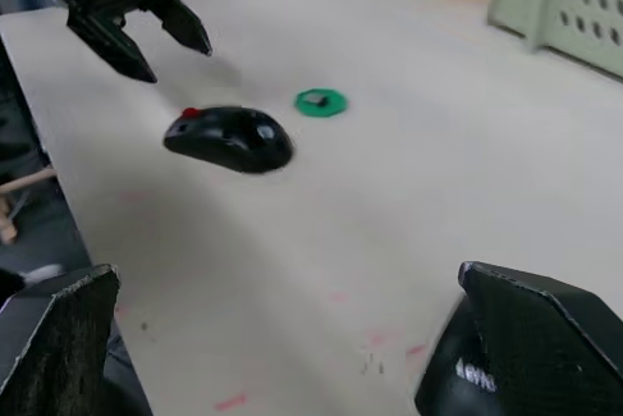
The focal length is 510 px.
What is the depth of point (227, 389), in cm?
25.6
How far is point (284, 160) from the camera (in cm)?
39.7
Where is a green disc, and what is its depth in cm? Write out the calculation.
Pixel: (316, 103)
Edge pixels: (296, 103), (347, 103)
Size in the image = 347 - 296 = 51 px
Real size: about 4.6 cm
Distance from the camera = focal length * real size / size in the image = 510 * 4.6 / 51 = 46.0 cm
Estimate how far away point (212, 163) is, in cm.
40.8
